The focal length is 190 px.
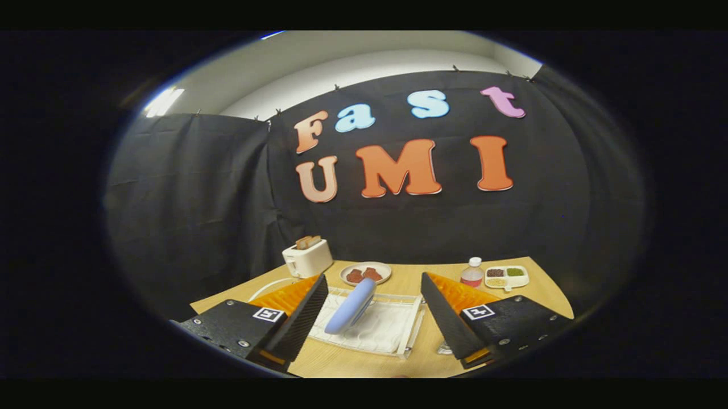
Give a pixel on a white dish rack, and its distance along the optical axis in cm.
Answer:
(392,332), 34.2 cm

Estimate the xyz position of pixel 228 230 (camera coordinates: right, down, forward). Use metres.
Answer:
(-0.793, 0.119, 0.831)

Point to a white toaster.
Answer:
(307, 257)

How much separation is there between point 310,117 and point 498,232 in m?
1.032

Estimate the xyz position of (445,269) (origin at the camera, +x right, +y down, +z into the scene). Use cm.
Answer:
(28.2, 24.6, 62.5)

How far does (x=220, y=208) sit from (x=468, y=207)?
1197 mm

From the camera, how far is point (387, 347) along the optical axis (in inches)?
11.57

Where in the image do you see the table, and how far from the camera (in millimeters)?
[409, 278], 606 millimeters

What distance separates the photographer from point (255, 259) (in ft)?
3.185

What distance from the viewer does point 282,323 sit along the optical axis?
2.61 inches

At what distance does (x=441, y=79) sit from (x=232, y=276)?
1563mm

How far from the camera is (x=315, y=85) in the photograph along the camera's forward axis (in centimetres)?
82.7

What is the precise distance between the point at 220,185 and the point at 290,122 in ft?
1.823

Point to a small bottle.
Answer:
(472, 273)

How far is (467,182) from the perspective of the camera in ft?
1.990

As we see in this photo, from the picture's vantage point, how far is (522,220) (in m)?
0.545

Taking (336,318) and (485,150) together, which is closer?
(336,318)

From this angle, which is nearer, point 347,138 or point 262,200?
point 347,138

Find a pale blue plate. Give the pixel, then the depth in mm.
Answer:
(351, 307), 297 mm

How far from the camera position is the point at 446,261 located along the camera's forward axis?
688 millimetres

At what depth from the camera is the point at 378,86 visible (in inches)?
24.95

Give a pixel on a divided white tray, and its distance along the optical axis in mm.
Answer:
[507, 276], 448 mm

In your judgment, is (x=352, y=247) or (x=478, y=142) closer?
(x=478, y=142)
